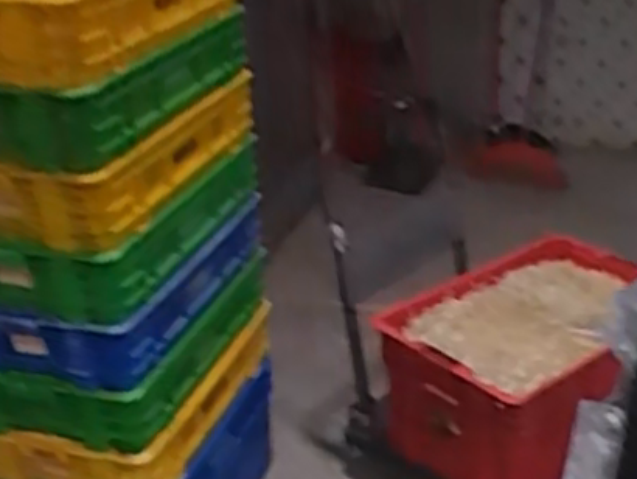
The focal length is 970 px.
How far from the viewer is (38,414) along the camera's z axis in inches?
63.96

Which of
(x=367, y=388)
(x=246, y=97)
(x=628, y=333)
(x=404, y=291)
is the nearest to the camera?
(x=628, y=333)

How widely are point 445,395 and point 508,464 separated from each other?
177 millimetres

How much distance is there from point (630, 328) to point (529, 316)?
1.23 metres

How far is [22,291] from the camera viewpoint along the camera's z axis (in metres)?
1.50

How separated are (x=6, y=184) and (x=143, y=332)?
31.4 cm

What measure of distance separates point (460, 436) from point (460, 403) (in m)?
0.09

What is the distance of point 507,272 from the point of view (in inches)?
86.33

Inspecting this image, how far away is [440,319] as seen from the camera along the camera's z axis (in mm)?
2001

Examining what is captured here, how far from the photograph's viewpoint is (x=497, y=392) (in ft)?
5.80

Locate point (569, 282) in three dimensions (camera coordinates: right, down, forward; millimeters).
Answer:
(550, 94, 2116)

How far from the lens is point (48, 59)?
1.30m

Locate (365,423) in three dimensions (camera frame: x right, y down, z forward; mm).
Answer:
(105, 406, 2131)

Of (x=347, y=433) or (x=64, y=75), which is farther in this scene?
(x=347, y=433)

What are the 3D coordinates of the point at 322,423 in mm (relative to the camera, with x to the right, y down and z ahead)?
(10, 449, 2356)

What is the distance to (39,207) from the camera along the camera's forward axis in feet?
4.70

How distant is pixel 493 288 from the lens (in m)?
2.09

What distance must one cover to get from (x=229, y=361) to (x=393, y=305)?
40.9 cm

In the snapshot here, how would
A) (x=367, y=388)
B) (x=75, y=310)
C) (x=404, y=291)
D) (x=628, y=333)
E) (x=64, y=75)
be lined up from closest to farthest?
(x=628, y=333) → (x=64, y=75) → (x=75, y=310) → (x=404, y=291) → (x=367, y=388)

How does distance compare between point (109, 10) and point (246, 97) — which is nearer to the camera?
point (109, 10)

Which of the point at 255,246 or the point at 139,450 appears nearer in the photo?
the point at 139,450

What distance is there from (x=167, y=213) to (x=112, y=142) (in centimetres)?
20.1

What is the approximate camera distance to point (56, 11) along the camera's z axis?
124.1cm
